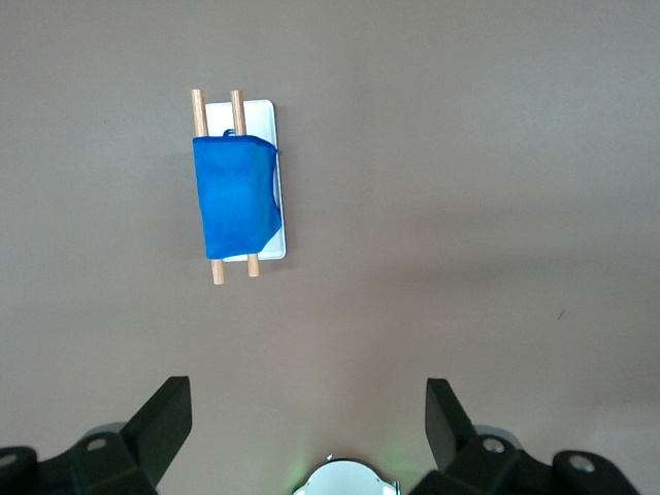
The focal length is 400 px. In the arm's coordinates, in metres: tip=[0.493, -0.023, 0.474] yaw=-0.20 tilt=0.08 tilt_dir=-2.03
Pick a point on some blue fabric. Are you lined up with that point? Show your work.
Blue fabric: pixel (234, 165)
Going straight down, the gripper lands at: (333, 240)
Offset right in the picture ≈ -0.120 m
Offset up in the picture ≈ 0.114 m
Picture right, in the arm's axes = (cos(yaw), sin(yaw)) = (cos(-0.20), sin(-0.20)) = (0.980, -0.199)
Picture up, in the arm's axes = (-sin(yaw), cos(yaw)) = (0.199, 0.980)
Move = offset right × picture right + offset up × picture up = -0.120 × (0.980, -0.199) + 0.114 × (0.199, 0.980) = (-0.095, 0.136) m
New position = tip + move = (0.493, -0.023) + (-0.095, 0.136) = (0.398, 0.113) m
Length of the move = √((-0.095)² + 0.136²) = 0.166 m
Lined up (within 0.02 m)? 0.166 ≥ 0.02, so no
